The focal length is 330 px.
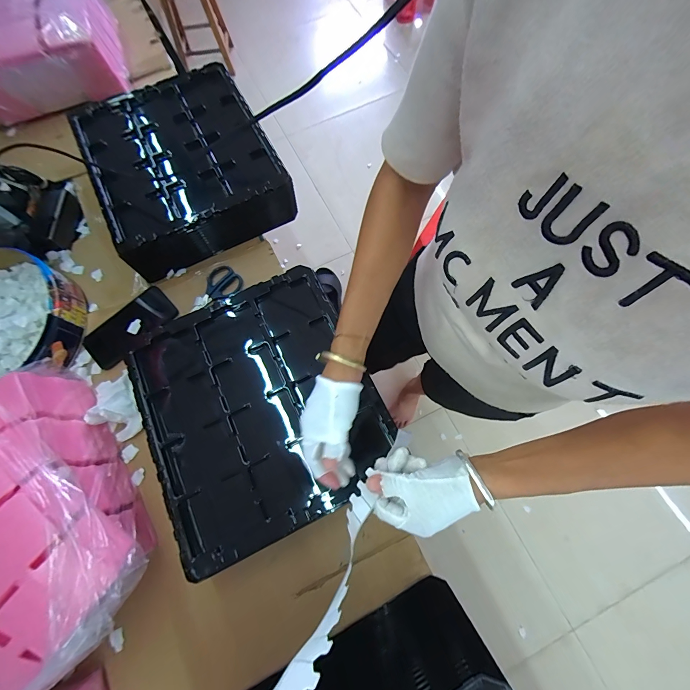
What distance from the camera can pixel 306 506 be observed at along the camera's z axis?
0.461 m

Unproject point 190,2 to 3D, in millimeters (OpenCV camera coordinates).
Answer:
(-761, -1681, 1635)

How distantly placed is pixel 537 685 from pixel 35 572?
1342 mm

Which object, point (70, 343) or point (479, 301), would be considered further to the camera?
point (70, 343)

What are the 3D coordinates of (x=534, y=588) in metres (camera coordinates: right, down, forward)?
(0.627, 0.805, 1.099)

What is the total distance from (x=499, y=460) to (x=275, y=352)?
1.136 feet

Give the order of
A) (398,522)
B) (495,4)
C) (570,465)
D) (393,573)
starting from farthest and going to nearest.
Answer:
(393,573) → (398,522) → (570,465) → (495,4)

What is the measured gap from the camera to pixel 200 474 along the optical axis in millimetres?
483

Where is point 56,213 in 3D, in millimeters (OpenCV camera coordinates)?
(-586, -268, 676)

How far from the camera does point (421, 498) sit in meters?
0.355

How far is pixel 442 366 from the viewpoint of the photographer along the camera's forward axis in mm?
515

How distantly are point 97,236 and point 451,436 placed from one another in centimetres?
119.9

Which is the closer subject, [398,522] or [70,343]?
[398,522]

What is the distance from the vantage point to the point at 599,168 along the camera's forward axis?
0.172 metres

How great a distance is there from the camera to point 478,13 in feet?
0.610

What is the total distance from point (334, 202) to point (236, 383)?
4.274 ft

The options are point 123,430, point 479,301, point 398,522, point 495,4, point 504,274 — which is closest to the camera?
point 495,4

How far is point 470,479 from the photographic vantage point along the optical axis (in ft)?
1.124

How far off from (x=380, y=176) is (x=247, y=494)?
45.7 centimetres

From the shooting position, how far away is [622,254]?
18.5 cm

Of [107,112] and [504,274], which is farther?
[107,112]

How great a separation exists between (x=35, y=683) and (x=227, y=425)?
1.025ft

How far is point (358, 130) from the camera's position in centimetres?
157.2
